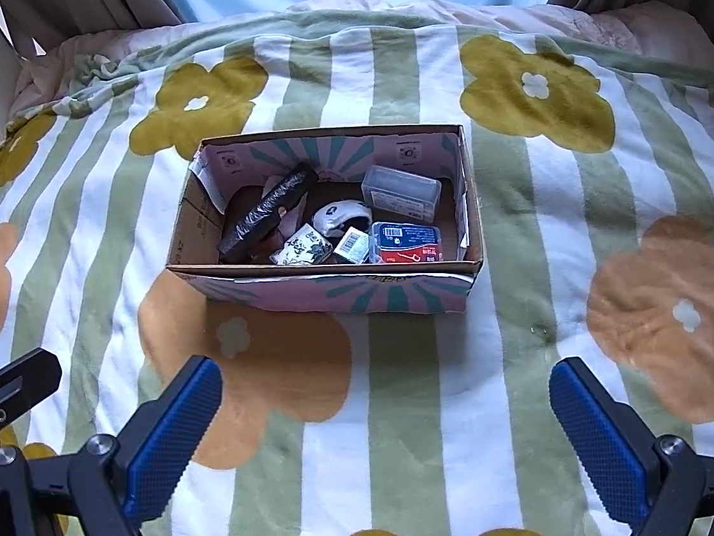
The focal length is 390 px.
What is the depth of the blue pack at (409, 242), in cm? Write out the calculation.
Actual size ≈ 7.9 cm
Opposite edges: (370, 242), (440, 242)
Apparent size = 440 - 370 = 70 px
Distance from the camera = focal length × actual size / apparent size = 390 × 7.9 / 70 = 44.0 cm
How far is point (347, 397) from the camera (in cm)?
38.6
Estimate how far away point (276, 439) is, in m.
0.36
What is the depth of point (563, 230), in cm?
44.9
